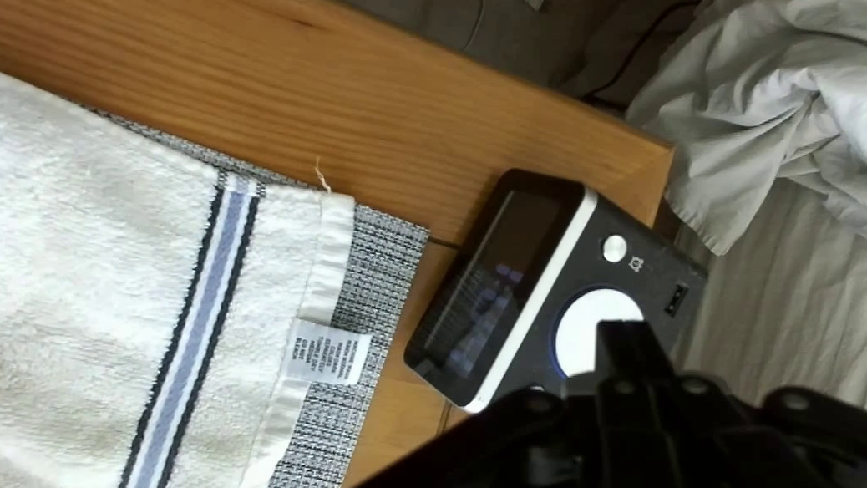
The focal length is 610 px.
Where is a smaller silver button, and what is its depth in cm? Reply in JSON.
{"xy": [615, 246], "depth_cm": 22.9}
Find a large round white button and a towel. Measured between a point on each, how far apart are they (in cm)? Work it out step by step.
Large round white button: at (603, 304), depth ≈ 22.8 cm
Towel: at (162, 266), depth ≈ 23.0 cm
Offset across the image ≈ 16.6 cm
Depth offset = 23.0 − 22.8 = 0.2 cm
Straight-line distance = √(offset across the image² + depth offset²) = √(16.6² + 0.2²) = 16.6 cm
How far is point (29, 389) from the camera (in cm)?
22.1
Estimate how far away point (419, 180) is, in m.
0.27
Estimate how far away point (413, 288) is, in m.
0.27
